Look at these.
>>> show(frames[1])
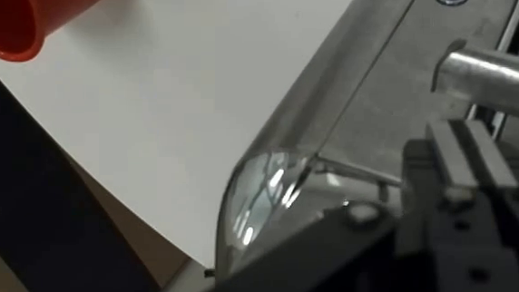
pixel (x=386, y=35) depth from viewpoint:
0.24 metres.
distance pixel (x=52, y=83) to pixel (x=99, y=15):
0.11 metres.
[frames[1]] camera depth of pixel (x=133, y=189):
0.62 metres.
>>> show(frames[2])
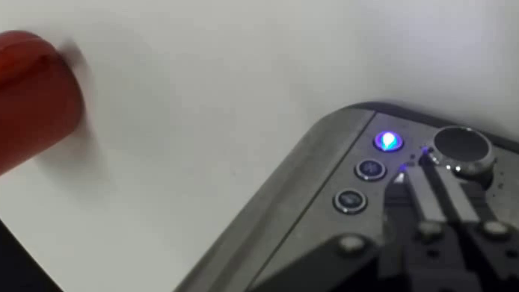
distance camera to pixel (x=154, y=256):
0.45 metres.
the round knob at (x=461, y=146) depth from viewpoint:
0.20 metres.
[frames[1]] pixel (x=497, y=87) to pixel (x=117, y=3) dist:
0.34 metres.
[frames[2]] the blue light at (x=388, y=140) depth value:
0.22 metres.
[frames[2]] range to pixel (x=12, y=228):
0.58 metres.
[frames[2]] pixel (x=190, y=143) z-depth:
0.36 metres.
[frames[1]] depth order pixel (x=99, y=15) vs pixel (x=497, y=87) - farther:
Pixel (x=99, y=15).
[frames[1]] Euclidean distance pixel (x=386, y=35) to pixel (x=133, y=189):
0.43 metres.
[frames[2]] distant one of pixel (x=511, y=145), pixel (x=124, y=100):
Pixel (x=124, y=100).
